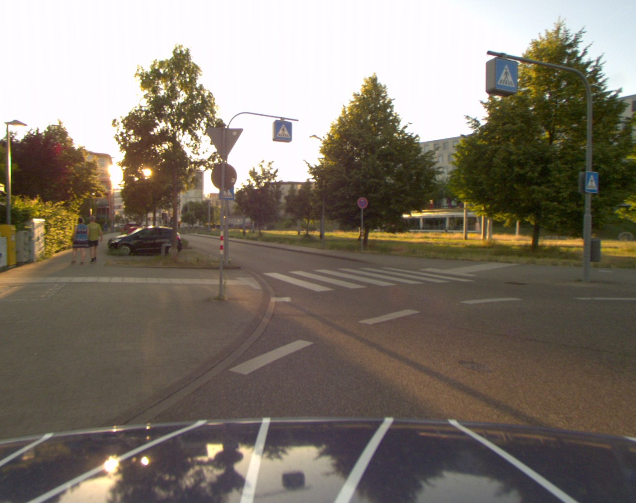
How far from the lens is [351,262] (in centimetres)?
1792

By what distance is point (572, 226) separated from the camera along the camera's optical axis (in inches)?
675

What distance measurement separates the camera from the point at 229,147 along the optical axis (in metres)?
7.48

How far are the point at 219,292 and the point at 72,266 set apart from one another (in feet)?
21.0

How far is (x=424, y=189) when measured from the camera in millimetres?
22465

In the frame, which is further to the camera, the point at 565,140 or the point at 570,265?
the point at 565,140

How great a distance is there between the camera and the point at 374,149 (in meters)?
21.4

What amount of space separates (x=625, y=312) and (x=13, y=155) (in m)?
26.8

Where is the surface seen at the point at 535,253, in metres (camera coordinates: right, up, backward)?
(10.45, -0.04, -19.72)

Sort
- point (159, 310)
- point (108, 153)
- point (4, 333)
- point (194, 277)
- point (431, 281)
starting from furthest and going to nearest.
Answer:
point (108, 153) > point (431, 281) > point (194, 277) > point (159, 310) > point (4, 333)

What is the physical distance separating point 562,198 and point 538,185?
178cm

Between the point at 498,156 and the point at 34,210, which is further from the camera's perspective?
the point at 498,156

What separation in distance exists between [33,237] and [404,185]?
1815cm

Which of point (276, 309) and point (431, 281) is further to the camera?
point (431, 281)

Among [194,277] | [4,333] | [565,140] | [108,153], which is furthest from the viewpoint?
[108,153]

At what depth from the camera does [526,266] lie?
15.4 meters

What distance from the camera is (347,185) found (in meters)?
21.5

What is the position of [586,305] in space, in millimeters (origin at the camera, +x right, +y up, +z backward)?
(5755, -1169, -8989)

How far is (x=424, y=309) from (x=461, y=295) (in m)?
2.15

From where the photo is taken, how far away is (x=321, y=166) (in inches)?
984

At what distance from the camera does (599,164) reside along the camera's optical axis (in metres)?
16.5

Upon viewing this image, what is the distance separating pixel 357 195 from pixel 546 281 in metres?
11.4

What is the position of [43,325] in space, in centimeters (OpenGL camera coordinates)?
(-424, -115, -507)
